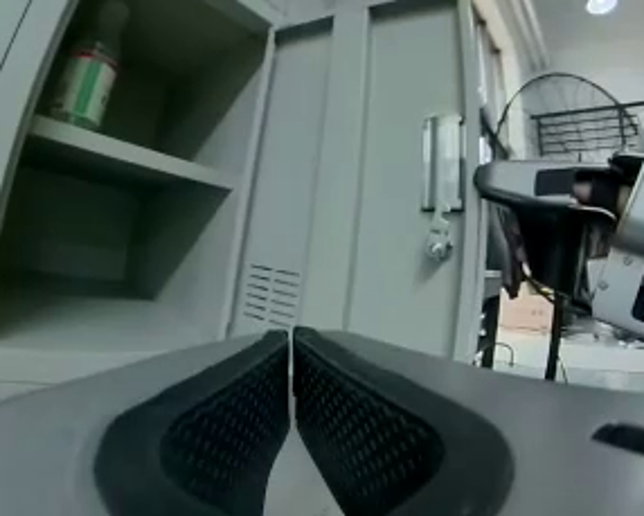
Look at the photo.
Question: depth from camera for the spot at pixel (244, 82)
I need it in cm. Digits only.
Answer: 45

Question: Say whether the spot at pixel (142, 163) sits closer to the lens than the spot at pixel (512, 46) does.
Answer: Yes

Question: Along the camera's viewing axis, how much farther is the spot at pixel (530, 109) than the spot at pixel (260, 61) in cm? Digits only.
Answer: 416

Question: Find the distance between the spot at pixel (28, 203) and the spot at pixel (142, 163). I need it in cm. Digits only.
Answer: 35

